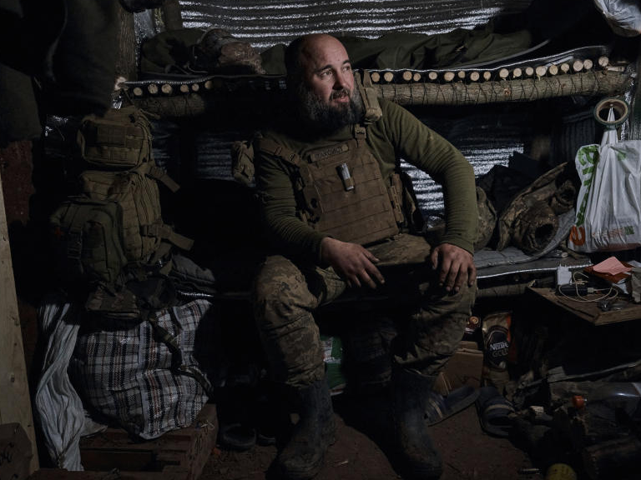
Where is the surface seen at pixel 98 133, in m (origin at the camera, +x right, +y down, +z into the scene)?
(-1.25, -0.60, 2.76)

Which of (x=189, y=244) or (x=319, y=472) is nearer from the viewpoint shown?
(x=319, y=472)

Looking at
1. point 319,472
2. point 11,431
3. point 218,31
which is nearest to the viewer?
point 11,431

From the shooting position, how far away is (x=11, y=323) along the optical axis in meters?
2.47

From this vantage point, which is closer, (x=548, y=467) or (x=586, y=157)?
(x=548, y=467)

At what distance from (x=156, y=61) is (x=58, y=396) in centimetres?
243

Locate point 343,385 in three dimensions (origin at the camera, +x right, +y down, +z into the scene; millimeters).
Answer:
(157, 973, 3212)

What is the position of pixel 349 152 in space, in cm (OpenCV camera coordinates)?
(17, -51, 278)

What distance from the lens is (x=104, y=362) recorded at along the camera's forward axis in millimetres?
2615

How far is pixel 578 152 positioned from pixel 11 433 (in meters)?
3.57

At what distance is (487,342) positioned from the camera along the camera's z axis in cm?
326

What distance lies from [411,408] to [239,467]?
1006 mm

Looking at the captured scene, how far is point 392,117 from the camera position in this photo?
2809mm

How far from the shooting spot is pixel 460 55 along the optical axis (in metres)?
3.33

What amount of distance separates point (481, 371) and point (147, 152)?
8.54 feet

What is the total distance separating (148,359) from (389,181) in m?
1.72

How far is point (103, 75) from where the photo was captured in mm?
1077

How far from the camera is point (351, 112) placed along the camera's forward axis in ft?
9.06

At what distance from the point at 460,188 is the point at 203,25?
2858 millimetres

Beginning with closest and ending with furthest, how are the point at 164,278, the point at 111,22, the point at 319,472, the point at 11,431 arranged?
the point at 111,22, the point at 11,431, the point at 319,472, the point at 164,278

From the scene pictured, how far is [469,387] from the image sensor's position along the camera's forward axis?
311cm

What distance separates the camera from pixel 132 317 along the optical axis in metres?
2.63

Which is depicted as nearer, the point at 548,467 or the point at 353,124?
the point at 548,467
